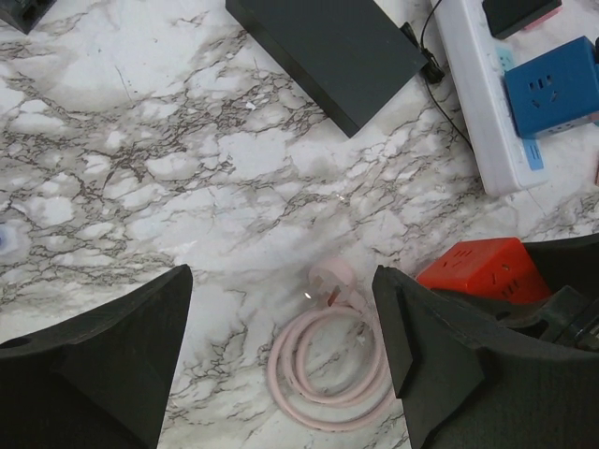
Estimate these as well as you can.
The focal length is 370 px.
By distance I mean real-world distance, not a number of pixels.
<question>distance from point 257,182 to point 263,28?</question>
<answer>13 cm.</answer>
<question>distance from point 419,387 to point 546,82?</question>
<answer>30 cm.</answer>
<question>distance from point 460,48 to point 287,312?</question>
<answer>27 cm.</answer>
<question>Estimate the camera's range to point 99,222.</question>
<answer>28 cm.</answer>
<question>How far from the camera would you say point 419,387 is?</question>
<answer>10 cm.</answer>
<question>is point 546,82 further away than 44 cm from cam</question>
<answer>No.</answer>
<question>How far does the camera sit from point 257,182?</question>
<answer>31 cm.</answer>
<question>I want to know how far point 263,28 is from the camera.</question>
<answer>30 cm.</answer>
